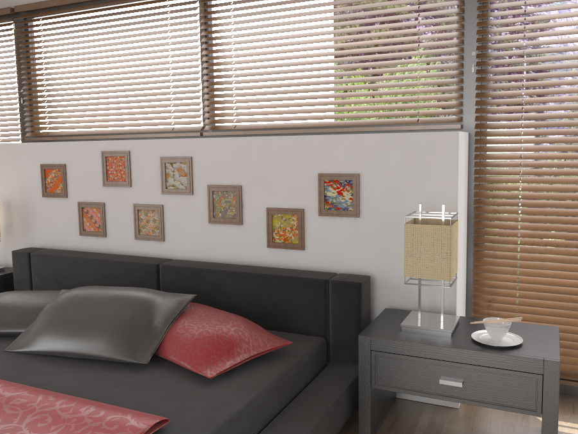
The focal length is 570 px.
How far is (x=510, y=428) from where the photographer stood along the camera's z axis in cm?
232

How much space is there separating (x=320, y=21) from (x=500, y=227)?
137cm

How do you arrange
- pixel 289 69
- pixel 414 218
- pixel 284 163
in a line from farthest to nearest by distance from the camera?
pixel 289 69
pixel 284 163
pixel 414 218

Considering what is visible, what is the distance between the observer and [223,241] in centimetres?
292

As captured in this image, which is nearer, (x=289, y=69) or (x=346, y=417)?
(x=346, y=417)

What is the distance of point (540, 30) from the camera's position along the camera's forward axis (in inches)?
98.4

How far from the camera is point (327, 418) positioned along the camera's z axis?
208 centimetres

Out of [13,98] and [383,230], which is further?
[13,98]

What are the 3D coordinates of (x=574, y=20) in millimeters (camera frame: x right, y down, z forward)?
(1230, -847, 2442)

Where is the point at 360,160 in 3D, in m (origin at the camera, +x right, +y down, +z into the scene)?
(0.32, -0.26, 2.57)

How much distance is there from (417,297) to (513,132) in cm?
86

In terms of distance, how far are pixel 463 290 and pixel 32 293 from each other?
2.06m

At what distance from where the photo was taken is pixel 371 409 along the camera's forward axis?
7.29ft

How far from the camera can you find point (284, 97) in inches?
118

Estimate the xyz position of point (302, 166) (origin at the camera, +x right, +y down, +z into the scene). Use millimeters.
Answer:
(65, -242, 2689)

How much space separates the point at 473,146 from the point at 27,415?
2.11 meters

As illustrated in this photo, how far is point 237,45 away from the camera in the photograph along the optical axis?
3134 mm

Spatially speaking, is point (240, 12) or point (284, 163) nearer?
point (284, 163)

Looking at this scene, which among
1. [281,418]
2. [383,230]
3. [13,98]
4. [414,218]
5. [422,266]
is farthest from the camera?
[13,98]

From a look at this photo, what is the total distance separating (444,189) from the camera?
2.43 m

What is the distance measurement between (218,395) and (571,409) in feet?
5.14

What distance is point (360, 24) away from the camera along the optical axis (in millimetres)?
2832

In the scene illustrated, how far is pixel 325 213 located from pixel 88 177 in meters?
1.47
